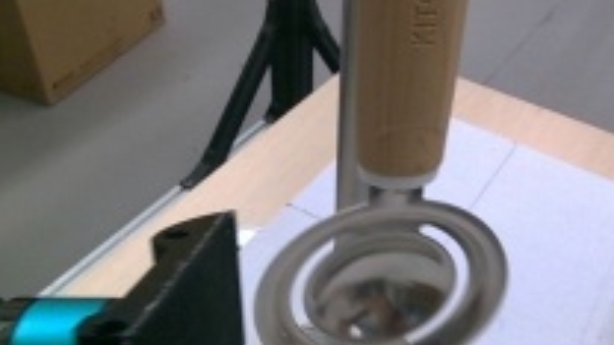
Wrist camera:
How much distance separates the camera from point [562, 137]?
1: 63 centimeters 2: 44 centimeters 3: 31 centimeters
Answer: 1
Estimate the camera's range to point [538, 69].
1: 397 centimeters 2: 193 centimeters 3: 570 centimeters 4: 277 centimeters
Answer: 2
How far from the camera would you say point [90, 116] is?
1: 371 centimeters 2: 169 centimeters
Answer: 2
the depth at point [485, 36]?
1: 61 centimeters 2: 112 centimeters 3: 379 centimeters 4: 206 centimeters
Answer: 4
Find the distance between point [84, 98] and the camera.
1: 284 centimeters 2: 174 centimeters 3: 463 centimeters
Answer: 2
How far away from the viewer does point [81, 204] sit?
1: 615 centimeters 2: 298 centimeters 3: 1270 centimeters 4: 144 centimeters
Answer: 4
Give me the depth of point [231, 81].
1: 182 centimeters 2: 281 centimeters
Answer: 1
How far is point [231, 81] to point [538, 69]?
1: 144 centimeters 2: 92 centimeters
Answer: 2
